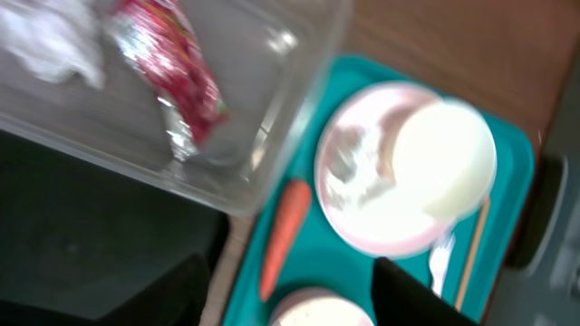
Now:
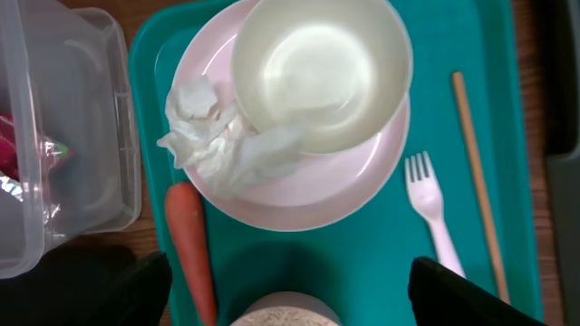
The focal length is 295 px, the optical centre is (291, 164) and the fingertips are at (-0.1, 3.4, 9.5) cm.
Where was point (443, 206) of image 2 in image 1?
[445, 273]
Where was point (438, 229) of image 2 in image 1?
[437, 282]
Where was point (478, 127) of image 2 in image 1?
[481, 235]
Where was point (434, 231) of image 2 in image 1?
[434, 283]
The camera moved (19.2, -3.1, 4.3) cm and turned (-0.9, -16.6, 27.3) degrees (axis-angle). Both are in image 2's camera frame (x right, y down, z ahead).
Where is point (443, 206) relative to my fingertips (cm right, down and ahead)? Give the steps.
Same point in image 1: (445, 273)
Lens distortion: small
Corrected for the turn = (445, 273) rotated by (0.9, 16.6, -27.3) degrees = (619, 168)
Shift in x = 619 - 443 = 176 px
Pixels from centre = 619 - 291 = 328 px
Depth = (focal length × move right - pixels from centre × move ahead) / shift = (295 × 19.2 - 328 × 4.3) / 176 = (5664 - 1410.4) / 176 = 4253.6 / 176 = 24.2 cm
Right of the camera ≈ 12.7 cm
Down from the camera ≈ 3.5 cm
From the fingertips = (right, down, depth) - fingertips = (12.7, 3.5, 24.2) - (-0.1, 3.4, 9.5) = (12.8, 0.1, 14.7) cm
Would the fingertips close on that exact spot? no
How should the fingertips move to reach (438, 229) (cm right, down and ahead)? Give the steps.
Same point in image 1: (437, 282)
Lens distortion: small
Corrected for the turn = (437, 282) rotated by (0.9, 16.6, -27.3) degrees = (613, 183)
Shift in x = 613 - 438 = 175 px
Pixels from centre = 613 - 291 = 322 px
Depth = (focal length × move right - pixels from centre × move ahead) / shift = (295 × 19.2 - 322 × 4.3) / 175 = (5664 - 1384.6) / 175 = 4279.4 / 175 = 24.5 cm
Right of the camera = (x - centre x) × depth / focal length = (438 - 291) × 24.5 / 295 = 12.2 cm
Down from the camera = (y - centre y) × depth / focal length = (229 - 164) × 24.5 / 295 = 5.4 cm
From the fingertips = (right, down, depth) - fingertips = (12.2, 5.4, 24.5) - (-0.1, 3.4, 9.5) = (12.3, 2.0, 15.0) cm
Would the fingertips close on that exact spot? no
